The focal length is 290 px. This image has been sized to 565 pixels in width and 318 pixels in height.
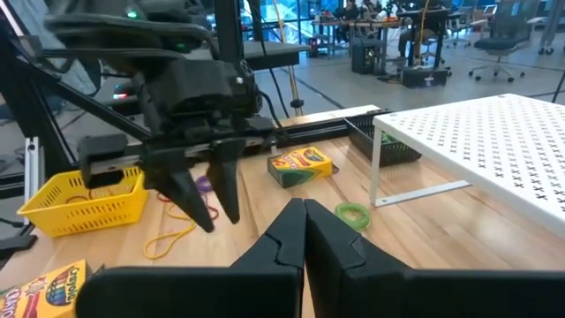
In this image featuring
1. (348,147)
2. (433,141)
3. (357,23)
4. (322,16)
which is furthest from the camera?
(322,16)

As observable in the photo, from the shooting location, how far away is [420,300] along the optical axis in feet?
0.11

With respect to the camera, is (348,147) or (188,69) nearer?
(188,69)

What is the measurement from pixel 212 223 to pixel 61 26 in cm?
18.5

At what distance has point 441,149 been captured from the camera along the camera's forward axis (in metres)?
0.27

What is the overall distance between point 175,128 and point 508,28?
4.74m

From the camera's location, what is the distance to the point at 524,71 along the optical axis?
148.34 inches

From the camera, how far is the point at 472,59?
14.852ft

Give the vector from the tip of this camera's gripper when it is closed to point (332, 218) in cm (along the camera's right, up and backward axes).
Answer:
(0.5, 0.1, 2.3)

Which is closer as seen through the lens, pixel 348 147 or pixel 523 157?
pixel 523 157

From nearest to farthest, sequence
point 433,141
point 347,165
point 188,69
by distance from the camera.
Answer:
1. point 188,69
2. point 433,141
3. point 347,165

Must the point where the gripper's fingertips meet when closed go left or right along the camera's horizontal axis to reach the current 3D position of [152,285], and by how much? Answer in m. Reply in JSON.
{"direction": "left", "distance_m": 0.026}

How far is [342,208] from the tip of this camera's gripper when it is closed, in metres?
0.32

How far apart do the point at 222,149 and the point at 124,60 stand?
111 mm

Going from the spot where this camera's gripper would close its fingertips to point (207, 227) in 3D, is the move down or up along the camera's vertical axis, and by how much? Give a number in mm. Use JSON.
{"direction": "down", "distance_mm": 39}

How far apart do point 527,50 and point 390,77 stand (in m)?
2.36

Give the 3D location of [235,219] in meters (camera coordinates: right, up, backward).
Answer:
(-0.041, -0.054, -0.263)

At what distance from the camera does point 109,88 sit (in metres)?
1.02

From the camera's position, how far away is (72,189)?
0.48 m

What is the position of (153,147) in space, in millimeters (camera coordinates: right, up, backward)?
(-107, 11, -241)

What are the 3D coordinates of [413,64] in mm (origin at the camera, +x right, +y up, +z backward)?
(1809, 1293, -3857)

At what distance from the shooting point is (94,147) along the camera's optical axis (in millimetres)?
214

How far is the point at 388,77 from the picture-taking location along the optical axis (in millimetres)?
3908

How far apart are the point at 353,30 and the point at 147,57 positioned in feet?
15.35

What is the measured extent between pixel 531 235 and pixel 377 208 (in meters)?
0.18

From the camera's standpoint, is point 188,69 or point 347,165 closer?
point 188,69

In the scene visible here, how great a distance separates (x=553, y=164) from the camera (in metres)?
0.23
